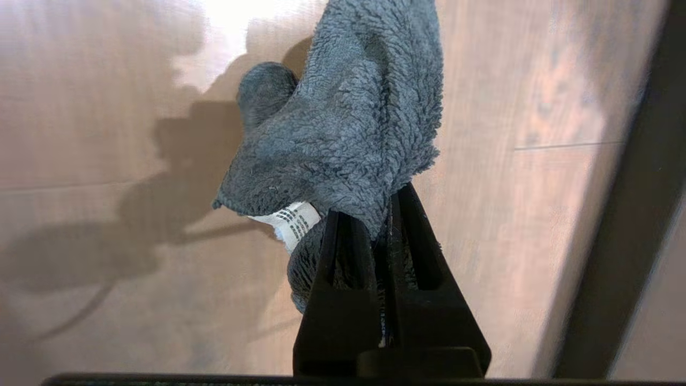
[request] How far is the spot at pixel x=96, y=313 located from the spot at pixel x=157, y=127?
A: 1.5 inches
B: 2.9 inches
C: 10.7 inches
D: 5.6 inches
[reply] D: 5.6 inches
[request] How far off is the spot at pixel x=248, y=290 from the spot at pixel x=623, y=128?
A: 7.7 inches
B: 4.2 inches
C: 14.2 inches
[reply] C: 14.2 inches
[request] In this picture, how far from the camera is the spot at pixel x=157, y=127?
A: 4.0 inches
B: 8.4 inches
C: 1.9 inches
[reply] B: 8.4 inches
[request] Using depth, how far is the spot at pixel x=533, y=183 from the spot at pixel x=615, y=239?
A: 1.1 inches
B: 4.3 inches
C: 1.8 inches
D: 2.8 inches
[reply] B: 4.3 inches
